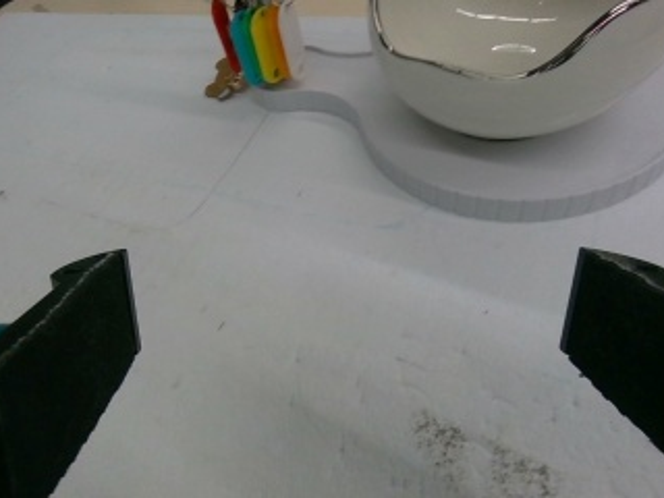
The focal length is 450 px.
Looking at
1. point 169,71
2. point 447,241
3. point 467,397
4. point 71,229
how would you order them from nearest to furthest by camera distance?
point 467,397, point 447,241, point 71,229, point 169,71

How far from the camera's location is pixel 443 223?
0.229m

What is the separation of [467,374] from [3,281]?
0.857ft

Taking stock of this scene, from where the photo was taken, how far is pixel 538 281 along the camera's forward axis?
203 millimetres

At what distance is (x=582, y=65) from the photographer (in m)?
0.173

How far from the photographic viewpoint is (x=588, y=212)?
219 mm

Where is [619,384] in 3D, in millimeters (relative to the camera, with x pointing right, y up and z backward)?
(51, -24, -84)

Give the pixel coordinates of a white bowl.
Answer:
(528, 63)

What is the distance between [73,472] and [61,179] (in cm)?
20.6

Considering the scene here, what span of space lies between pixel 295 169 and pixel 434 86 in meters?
0.102

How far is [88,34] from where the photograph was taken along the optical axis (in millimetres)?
447

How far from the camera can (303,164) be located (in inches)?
10.69

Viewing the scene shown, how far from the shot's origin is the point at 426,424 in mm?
175

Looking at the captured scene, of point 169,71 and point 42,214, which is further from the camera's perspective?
point 169,71

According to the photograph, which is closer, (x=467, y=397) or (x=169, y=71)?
(x=467, y=397)

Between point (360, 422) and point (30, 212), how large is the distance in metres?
0.258

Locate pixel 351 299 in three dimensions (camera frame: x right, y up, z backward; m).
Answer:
(0.009, -0.024, -0.211)

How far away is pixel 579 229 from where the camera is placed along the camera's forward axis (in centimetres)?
21.6
